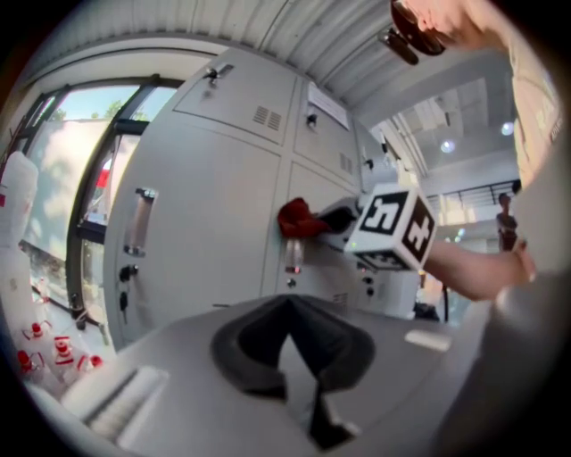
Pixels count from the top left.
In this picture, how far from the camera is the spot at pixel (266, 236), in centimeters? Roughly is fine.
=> Roughly 26 cm from the viewpoint.
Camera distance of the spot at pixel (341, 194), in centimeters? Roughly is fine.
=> It's about 38 cm away.
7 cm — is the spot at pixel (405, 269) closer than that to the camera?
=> no
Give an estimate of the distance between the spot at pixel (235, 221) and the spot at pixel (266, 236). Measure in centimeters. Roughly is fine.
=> roughly 6 cm
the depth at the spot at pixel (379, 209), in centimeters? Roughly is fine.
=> The depth is 13 cm.
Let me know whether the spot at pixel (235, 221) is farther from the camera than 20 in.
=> no
